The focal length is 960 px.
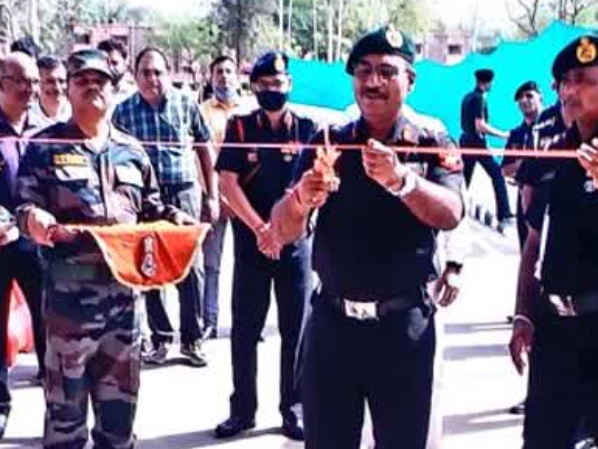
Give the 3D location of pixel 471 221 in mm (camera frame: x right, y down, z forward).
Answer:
(2336, -43, 12916)

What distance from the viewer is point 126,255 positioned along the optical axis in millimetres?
3654

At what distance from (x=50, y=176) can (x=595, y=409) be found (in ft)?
7.10

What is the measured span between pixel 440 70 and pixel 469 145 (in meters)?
3.79

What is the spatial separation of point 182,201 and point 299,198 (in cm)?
353

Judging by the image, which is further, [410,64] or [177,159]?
[177,159]

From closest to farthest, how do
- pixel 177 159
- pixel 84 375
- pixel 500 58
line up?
1. pixel 84 375
2. pixel 177 159
3. pixel 500 58

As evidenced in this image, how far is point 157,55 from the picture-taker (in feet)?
19.5

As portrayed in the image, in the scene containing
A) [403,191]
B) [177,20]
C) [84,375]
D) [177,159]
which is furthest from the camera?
[177,20]

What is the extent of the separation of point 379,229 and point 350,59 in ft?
1.69

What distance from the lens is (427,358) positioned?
9.52 ft

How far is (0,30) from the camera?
3272cm

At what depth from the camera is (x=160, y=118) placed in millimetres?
5956

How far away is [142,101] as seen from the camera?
5.97 metres

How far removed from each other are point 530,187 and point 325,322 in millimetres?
1641

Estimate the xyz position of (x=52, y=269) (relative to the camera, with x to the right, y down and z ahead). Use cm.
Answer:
(-95, 17, 374)

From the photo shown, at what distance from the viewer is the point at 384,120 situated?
2899 mm

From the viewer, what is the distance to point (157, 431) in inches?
198

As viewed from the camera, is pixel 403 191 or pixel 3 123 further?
pixel 3 123

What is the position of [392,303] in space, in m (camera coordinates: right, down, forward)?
(0.28, 0.24, 2.84)

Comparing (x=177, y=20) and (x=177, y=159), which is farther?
(x=177, y=20)

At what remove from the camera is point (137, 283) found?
3653 millimetres

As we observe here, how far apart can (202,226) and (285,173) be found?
1.12 metres
